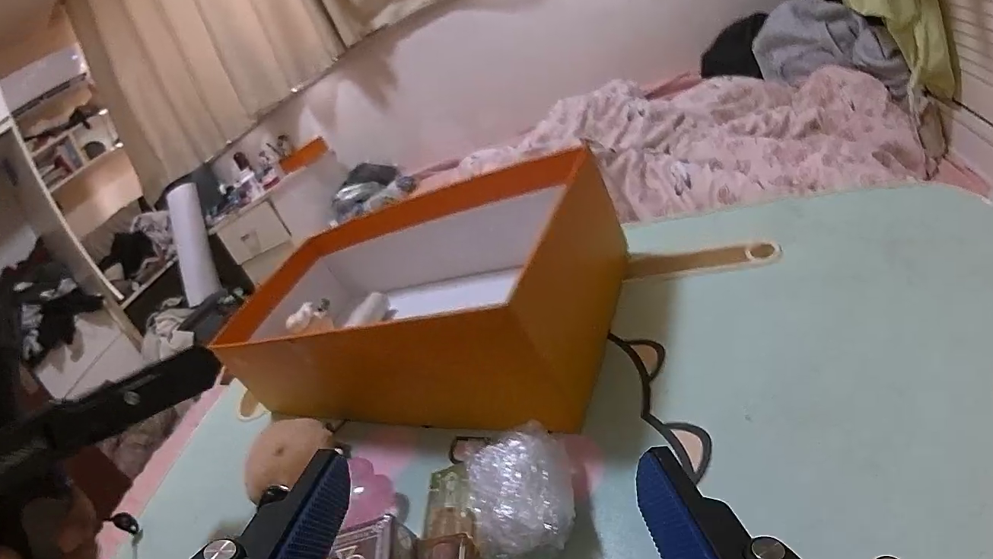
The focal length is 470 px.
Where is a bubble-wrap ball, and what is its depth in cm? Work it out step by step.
Pixel: (524, 487)
Endpoints: (472, 504), (573, 483)
Size in pixels = sqrt((573 - 472)**2 + (504 - 483)**2) = 103 px
Physical size ~ 3.4 cm
Distance = focal length * physical size / size in pixels = 470 * 3.4 / 103 = 15.5 cm
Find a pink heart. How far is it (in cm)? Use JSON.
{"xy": [372, 483], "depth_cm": 20.8}
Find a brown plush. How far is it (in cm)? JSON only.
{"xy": [284, 449], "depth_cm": 21.2}
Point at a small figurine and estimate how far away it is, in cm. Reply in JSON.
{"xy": [311, 312], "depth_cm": 30.9}
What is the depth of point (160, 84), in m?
1.548
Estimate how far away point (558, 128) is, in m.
1.034
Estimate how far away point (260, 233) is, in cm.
154.9
